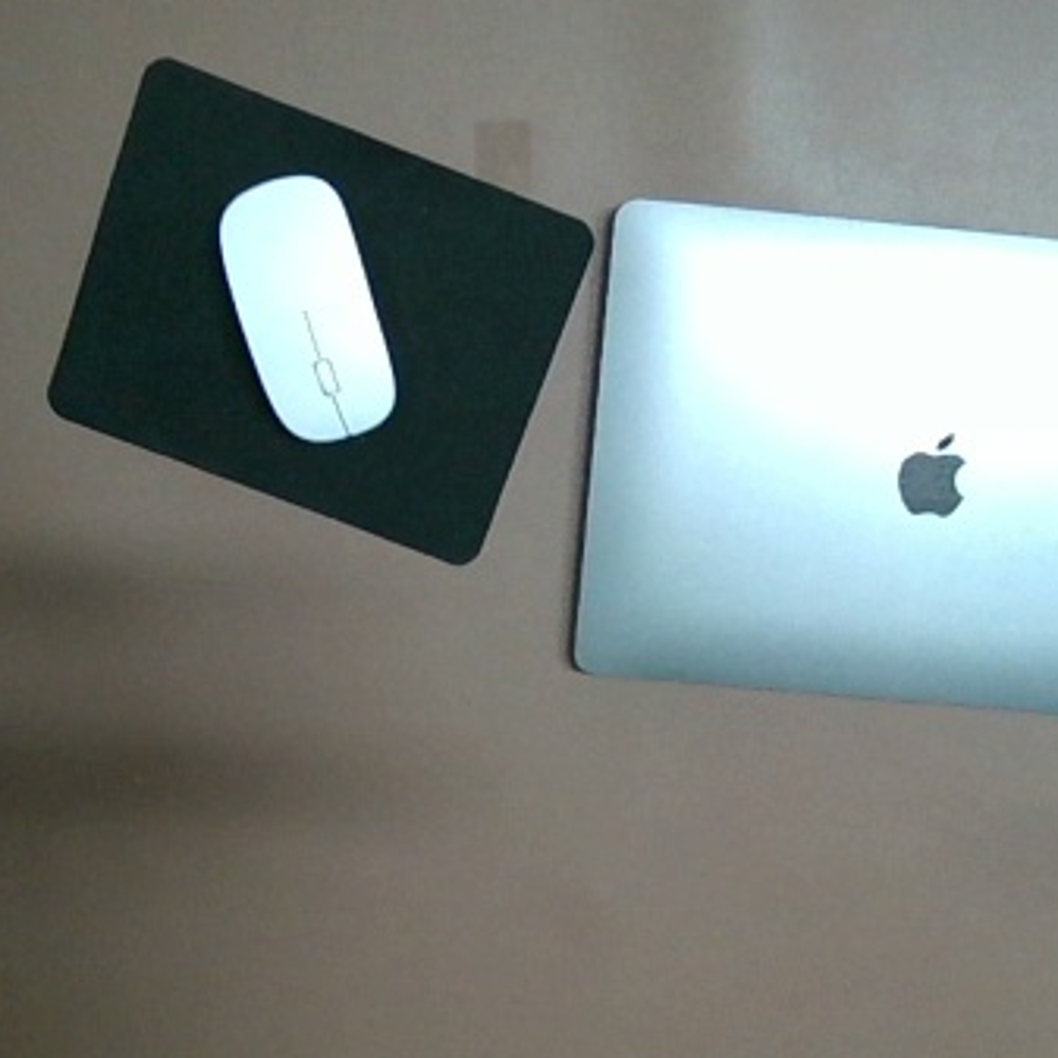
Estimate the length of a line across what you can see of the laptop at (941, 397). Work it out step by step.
Actual size ≈ 20.7 cm
Edge pixels: (912, 699), (957, 233)
Apparent size = √((957 - 912)² + (699 - 233)²) = 468 px
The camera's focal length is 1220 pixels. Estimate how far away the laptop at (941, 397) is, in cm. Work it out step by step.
Distance from the camera = focal length · actual size / apparent size = 1220 · 20.7 / 468 = 54.0 cm
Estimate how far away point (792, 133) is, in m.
0.52
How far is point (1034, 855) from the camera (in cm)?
58.8
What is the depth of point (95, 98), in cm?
51.9
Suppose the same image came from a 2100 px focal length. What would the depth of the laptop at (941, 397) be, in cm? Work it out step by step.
Distance from the camera = focal length · actual size / apparent size = 2100 · 20.7 / 468 = 92.9 cm
